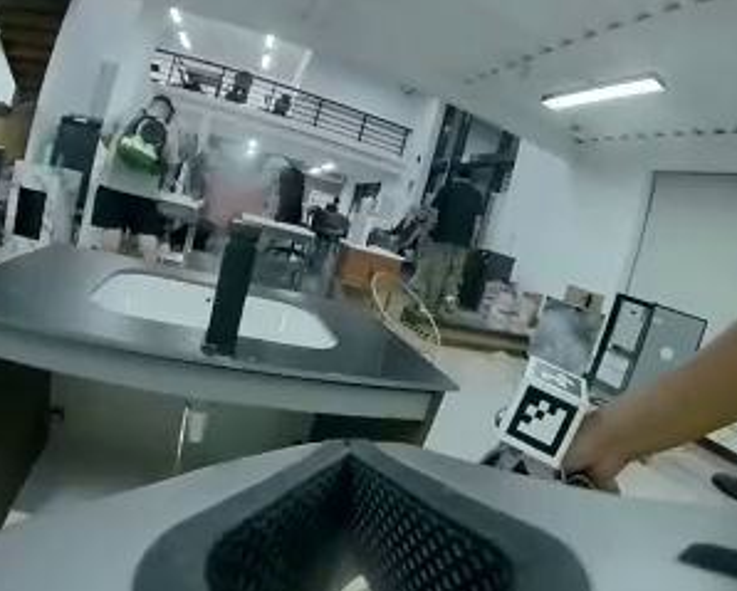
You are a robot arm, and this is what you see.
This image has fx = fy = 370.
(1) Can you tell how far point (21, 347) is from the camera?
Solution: about 0.36 m
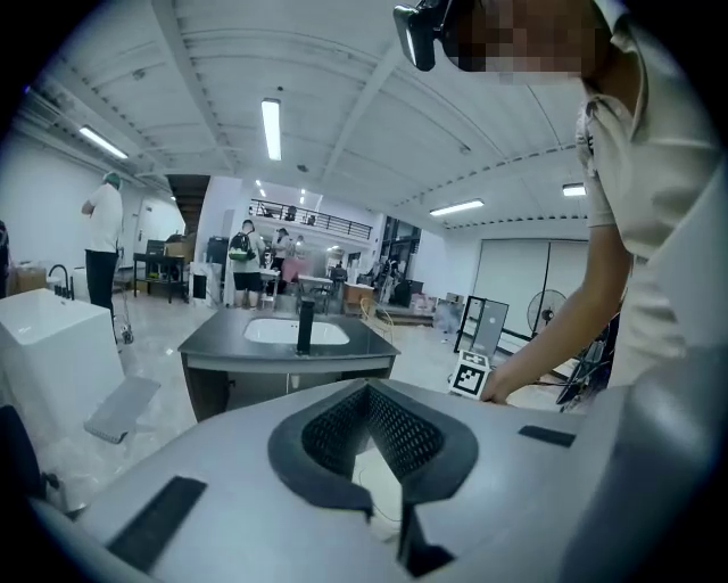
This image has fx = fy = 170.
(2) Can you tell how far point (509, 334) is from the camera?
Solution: about 3.11 m
